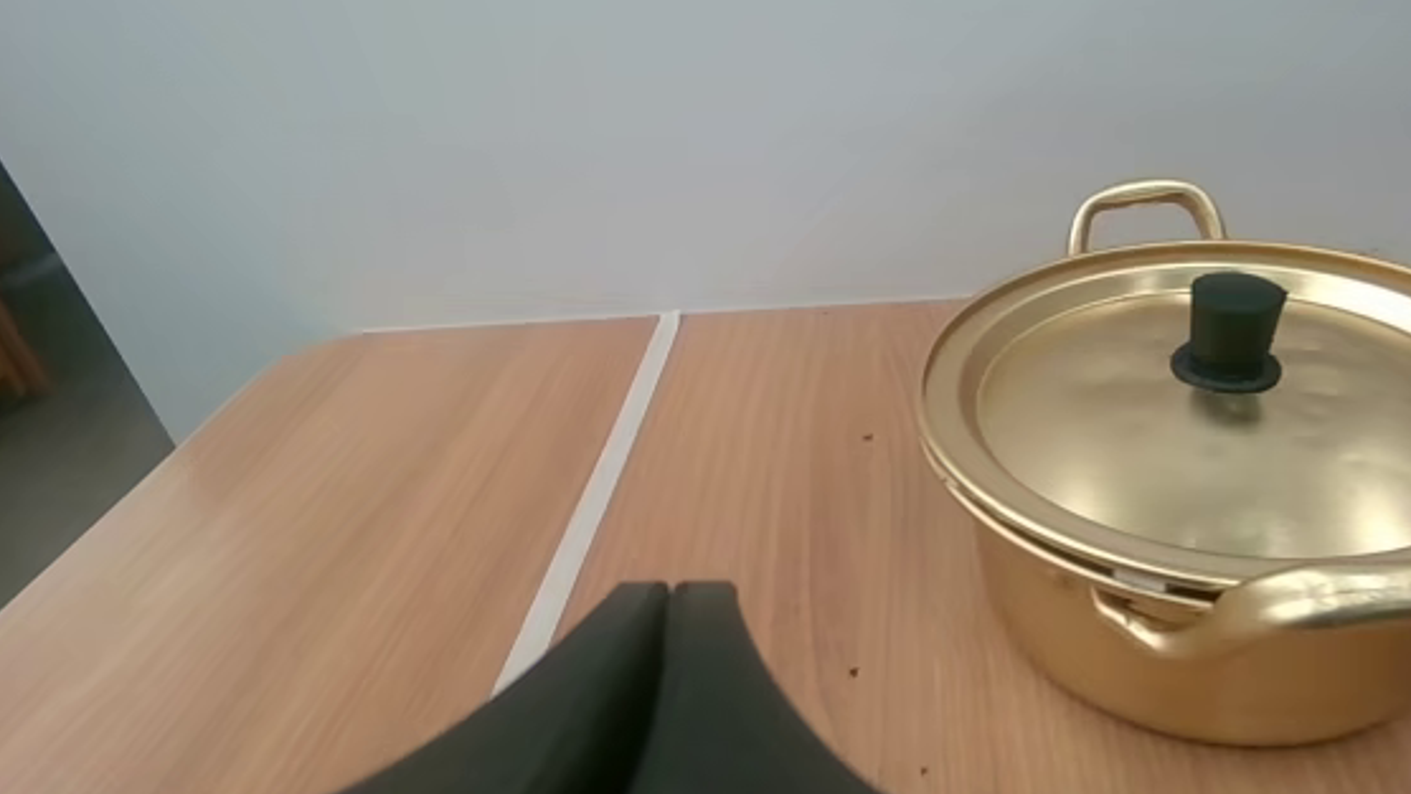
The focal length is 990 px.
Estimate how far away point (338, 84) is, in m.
0.475
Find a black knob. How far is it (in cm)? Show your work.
Position in the image: (1227, 331)
Opposite edges: (1218, 394), (1249, 274)
Apparent size = √((1249 − 1218)² + (394 − 274)²) = 124 px
Real size ≈ 3.3 cm
Distance = focal length × real size ÷ apparent size = 990 × 3.3 ÷ 124 = 26.3 cm
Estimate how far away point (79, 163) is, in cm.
51.6
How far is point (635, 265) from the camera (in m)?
0.511
